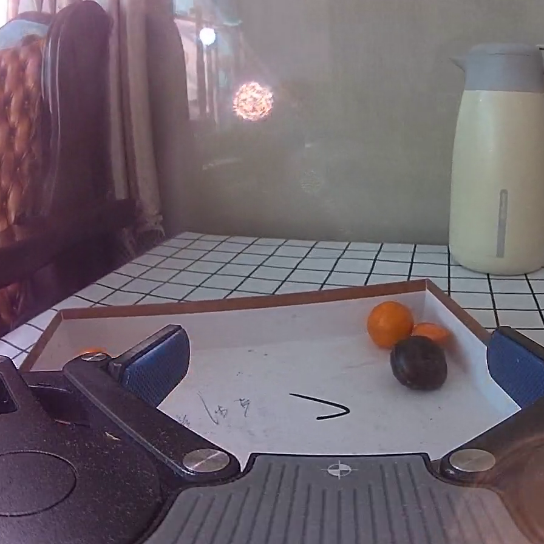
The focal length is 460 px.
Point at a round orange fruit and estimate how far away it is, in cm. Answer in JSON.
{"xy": [388, 322], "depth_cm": 35.9}
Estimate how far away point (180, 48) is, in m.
0.691
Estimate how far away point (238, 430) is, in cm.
27.2
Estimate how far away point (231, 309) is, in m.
0.368
